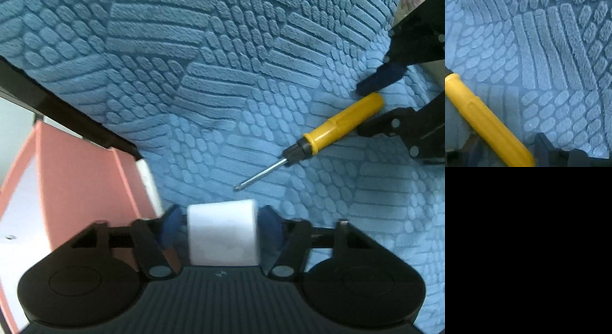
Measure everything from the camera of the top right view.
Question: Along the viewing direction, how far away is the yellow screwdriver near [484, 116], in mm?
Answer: Roughly 160 millimetres from the viewpoint.

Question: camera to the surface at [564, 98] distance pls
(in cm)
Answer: 18.3 centimetres from the camera.

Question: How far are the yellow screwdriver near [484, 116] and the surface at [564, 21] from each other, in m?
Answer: About 0.086 metres apart.

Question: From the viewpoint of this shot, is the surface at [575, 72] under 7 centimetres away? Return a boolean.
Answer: false

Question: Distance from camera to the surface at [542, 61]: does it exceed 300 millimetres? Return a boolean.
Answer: false

